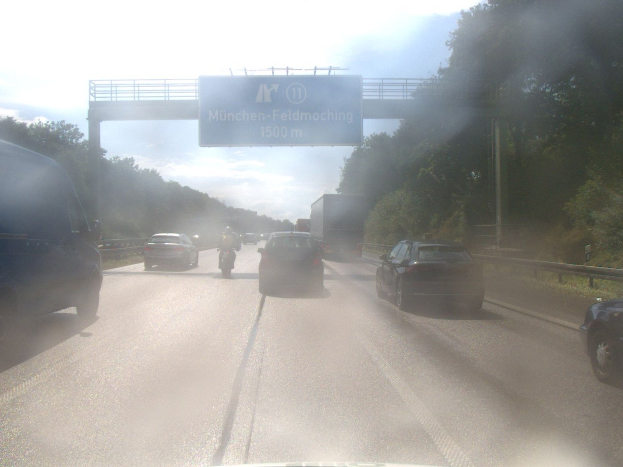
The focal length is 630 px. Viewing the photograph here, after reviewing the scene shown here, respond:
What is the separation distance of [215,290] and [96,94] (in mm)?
17518

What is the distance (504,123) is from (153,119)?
2120 cm

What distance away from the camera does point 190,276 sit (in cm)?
2240

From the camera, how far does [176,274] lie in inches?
930

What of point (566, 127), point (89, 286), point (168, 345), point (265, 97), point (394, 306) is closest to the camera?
point (168, 345)

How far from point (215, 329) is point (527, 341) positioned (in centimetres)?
483

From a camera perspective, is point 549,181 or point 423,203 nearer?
point 549,181

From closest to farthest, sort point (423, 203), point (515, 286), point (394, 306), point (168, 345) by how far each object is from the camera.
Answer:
point (168, 345)
point (394, 306)
point (515, 286)
point (423, 203)

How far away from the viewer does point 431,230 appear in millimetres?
55768

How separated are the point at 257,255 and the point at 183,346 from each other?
793 centimetres

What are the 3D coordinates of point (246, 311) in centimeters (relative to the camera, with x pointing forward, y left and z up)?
(1255, 131, -148)

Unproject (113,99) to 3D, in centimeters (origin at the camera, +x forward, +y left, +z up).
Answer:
(3130, 993, 642)

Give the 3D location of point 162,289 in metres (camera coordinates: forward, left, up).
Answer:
(17.50, 4.16, -1.48)

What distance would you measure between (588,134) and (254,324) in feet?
88.2

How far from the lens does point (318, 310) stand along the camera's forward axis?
42.2 ft

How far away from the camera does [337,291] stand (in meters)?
17.0

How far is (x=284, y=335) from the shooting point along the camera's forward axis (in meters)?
9.76

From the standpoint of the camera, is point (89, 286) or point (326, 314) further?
point (326, 314)

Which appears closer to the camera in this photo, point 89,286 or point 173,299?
point 89,286

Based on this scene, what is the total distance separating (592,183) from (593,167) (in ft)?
14.9

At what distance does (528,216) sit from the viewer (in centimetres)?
3372

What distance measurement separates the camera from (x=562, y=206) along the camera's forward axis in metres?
30.7

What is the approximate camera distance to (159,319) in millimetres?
11037
